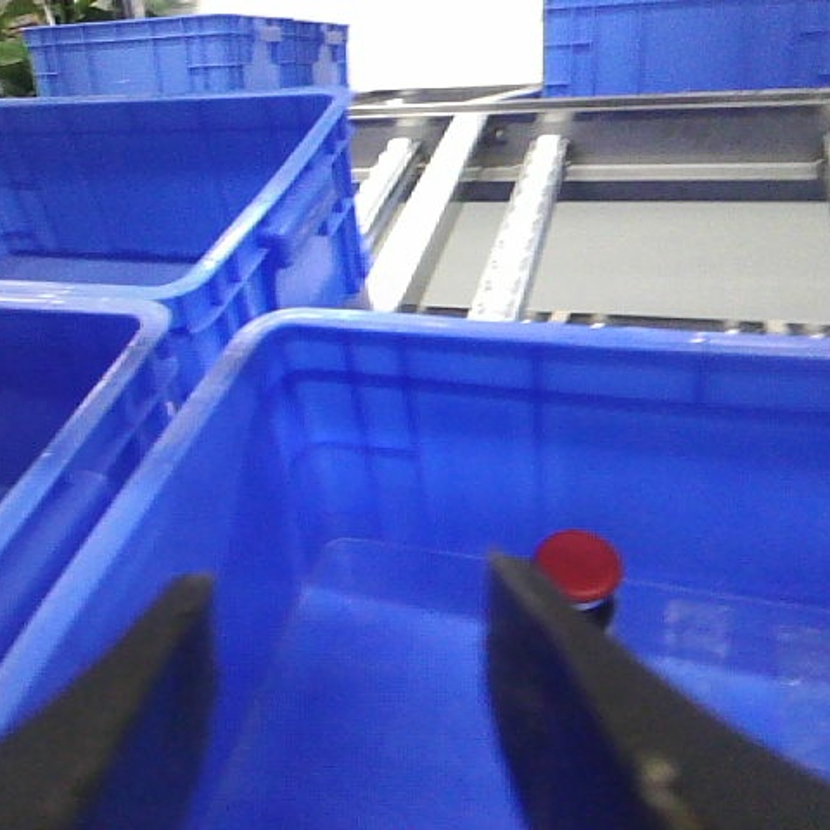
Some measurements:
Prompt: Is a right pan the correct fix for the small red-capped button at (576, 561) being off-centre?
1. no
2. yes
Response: 2. yes

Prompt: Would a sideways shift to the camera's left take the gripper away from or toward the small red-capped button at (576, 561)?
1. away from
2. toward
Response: 1. away from

